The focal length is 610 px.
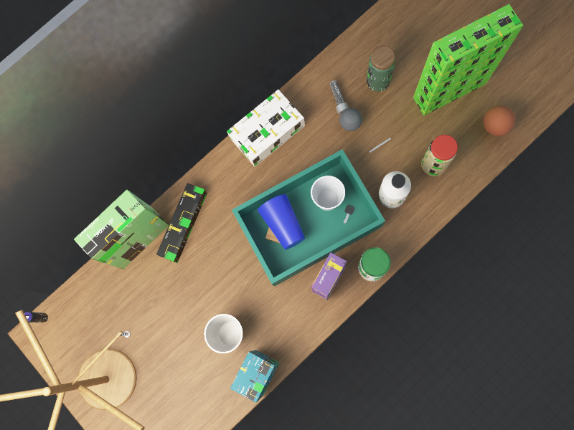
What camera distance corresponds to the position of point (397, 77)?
155.4 cm

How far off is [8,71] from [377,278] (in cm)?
86.2

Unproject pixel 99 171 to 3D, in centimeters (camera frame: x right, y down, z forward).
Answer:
(-49.8, -11.5, 161.9)

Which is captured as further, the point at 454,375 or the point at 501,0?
the point at 454,375

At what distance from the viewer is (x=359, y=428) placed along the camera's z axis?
2.152m

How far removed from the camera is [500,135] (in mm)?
1480

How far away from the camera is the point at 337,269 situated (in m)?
1.298

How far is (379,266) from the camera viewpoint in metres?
1.343

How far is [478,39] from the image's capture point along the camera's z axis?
1.243 meters

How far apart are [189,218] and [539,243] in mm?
1393

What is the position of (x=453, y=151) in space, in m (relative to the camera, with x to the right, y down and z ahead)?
(0.370, -0.141, 1.356)

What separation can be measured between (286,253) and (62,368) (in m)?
0.605

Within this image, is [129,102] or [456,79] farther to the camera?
[129,102]

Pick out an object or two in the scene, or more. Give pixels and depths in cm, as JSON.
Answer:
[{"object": "ball", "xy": [499, 120], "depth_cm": 144.3}, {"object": "box", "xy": [121, 231], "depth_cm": 131.0}, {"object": "jar", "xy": [380, 68], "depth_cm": 141.6}]

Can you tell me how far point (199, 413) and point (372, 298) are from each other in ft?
3.198

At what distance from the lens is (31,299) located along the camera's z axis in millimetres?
2317

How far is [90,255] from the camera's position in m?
1.301
